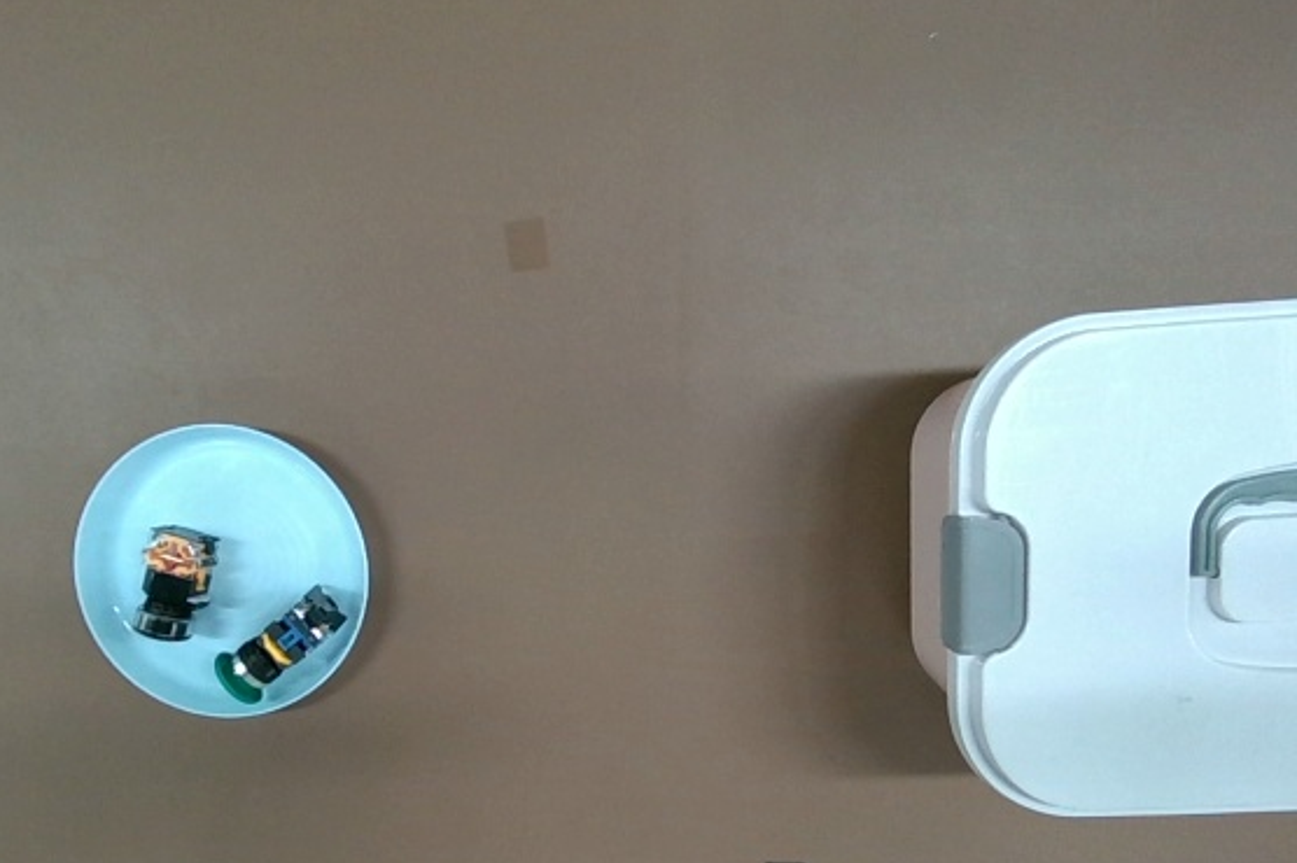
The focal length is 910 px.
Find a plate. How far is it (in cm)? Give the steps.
Pixel: (220, 479)
Edge pixels: (73, 571), (367, 571)
Size in pixels = 367 - 73 = 294 px
Physical size ≈ 18.3 cm
Distance = focal length × physical size / size in pixels = 910 × 18.3 / 294 = 56.6 cm
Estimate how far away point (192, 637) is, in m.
0.579
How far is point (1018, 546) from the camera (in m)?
0.405
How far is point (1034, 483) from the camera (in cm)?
40.2
